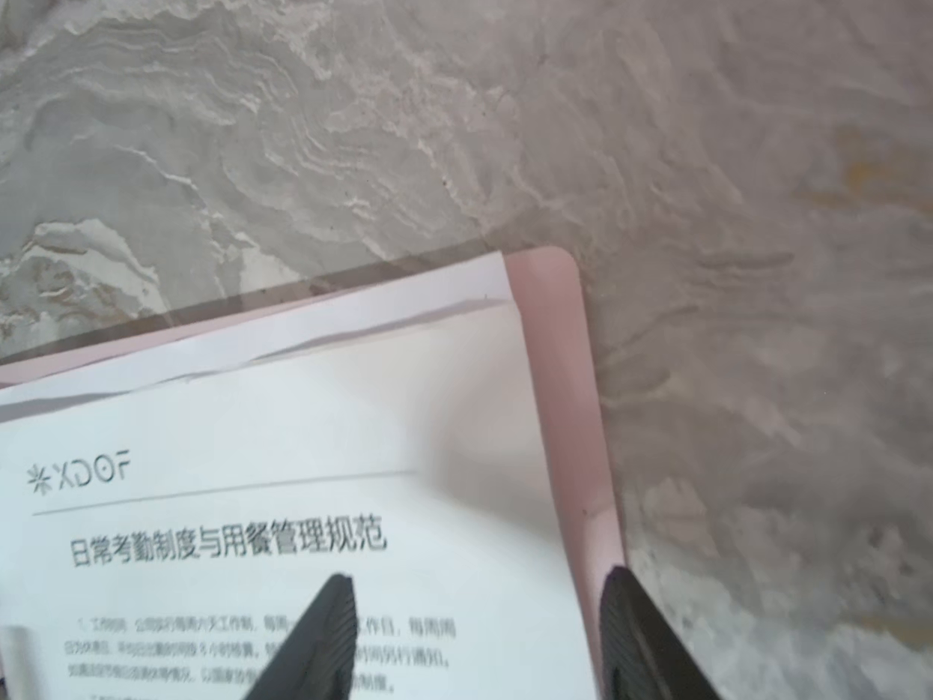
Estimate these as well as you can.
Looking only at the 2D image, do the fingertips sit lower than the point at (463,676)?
No.
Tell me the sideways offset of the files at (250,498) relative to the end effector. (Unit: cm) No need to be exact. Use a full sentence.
Lining my fingers up with the files at (250,498) takes a sideways move of 6 cm left.
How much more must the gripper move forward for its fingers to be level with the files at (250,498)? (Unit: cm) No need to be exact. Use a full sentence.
The approach depth from the fingertips to the files at (250,498) is about 4 cm.
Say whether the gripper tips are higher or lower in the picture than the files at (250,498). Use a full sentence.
In the picture, the gripper tips appear lower than the files at (250,498).
